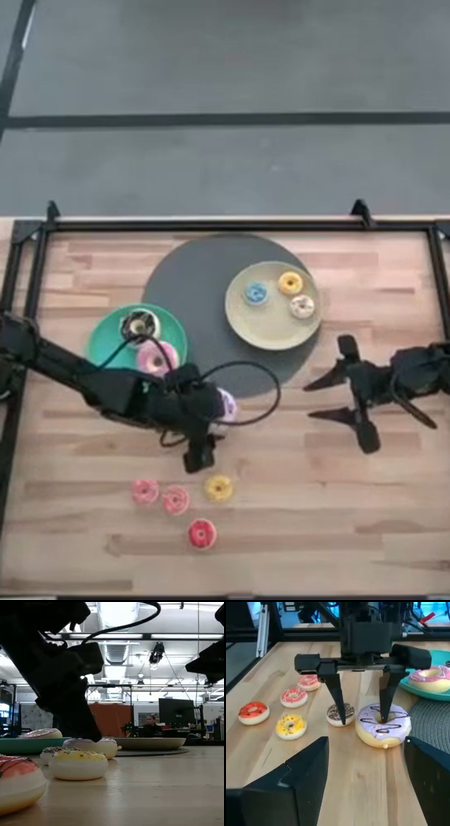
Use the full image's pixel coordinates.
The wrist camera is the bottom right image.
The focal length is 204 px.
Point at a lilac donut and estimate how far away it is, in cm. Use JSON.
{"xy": [383, 726], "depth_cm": 28.5}
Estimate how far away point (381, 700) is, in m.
0.303
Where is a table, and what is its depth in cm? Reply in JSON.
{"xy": [340, 776], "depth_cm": 25.9}
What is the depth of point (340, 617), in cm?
27.4
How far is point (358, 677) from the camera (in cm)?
44.8
